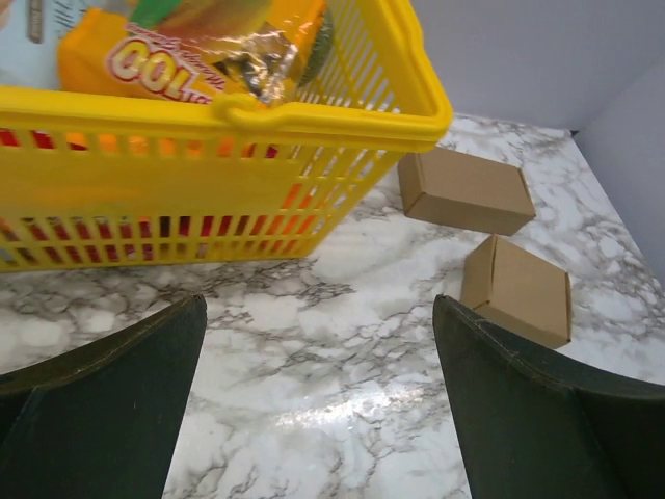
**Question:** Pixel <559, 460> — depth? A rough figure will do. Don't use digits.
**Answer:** seven centimetres

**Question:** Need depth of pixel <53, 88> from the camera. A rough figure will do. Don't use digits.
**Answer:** twenty-seven centimetres

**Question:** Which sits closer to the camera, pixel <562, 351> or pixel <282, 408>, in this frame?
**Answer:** pixel <282, 408>

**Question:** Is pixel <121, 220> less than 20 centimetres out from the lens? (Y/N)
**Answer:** N

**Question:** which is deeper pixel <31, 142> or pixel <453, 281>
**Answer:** pixel <453, 281>

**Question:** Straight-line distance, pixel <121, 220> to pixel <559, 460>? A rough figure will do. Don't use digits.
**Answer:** thirty-two centimetres

